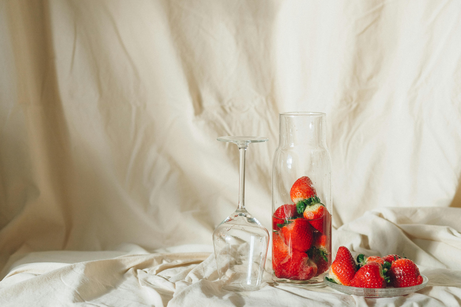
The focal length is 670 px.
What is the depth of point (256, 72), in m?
1.28
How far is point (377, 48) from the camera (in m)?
1.25
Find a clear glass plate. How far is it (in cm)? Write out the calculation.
Pixel: (376, 291)
Edge pixels: (325, 282), (423, 287)
Span in pixels = √((423 − 325)² + (287 − 282)²) = 98 px
Physical span ≈ 13.5 cm
Depth = focal length × physical span ÷ span in pixels = 670 × 13.5 ÷ 98 = 92.3 cm
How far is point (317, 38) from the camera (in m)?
1.26
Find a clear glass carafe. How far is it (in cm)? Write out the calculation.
Pixel: (301, 201)
Edge pixels: (301, 286), (302, 113)
Span in pixels = √((302 − 301)² + (286 − 113)²) = 173 px
Physical span ≈ 25.7 cm
Depth = focal length × physical span ÷ span in pixels = 670 × 25.7 ÷ 173 = 99.5 cm
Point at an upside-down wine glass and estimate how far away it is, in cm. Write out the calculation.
Pixel: (240, 237)
Edge pixels: (240, 291), (242, 136)
Span in pixels = √((242 − 240)² + (291 − 136)²) = 155 px
Physical span ≈ 22.6 cm
Depth = focal length × physical span ÷ span in pixels = 670 × 22.6 ÷ 155 = 97.7 cm
